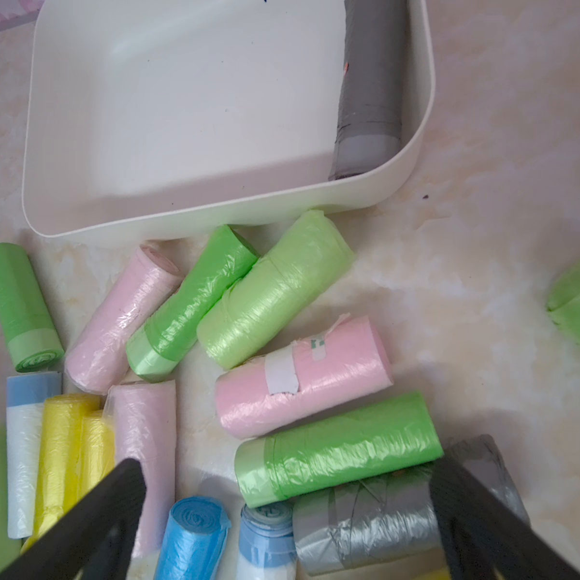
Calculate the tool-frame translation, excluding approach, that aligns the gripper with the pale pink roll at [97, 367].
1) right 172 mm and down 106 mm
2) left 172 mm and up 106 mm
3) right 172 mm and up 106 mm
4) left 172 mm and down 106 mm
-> 4) left 172 mm and down 106 mm
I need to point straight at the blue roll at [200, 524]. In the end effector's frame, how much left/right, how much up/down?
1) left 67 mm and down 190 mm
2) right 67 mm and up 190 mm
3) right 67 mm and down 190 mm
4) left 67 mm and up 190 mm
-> 1) left 67 mm and down 190 mm
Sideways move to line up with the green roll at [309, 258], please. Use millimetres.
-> right 19 mm
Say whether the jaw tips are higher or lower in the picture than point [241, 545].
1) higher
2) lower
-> 1) higher
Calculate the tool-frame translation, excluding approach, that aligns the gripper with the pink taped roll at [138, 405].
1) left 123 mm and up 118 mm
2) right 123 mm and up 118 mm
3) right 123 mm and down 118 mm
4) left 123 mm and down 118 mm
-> 4) left 123 mm and down 118 mm
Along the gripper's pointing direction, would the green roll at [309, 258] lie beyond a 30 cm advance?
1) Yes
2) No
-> 2) No
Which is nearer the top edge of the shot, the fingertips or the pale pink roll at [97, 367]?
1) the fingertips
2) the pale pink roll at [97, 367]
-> 2) the pale pink roll at [97, 367]
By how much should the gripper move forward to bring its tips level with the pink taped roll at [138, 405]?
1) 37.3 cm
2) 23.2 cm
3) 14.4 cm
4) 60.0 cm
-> 3) 14.4 cm
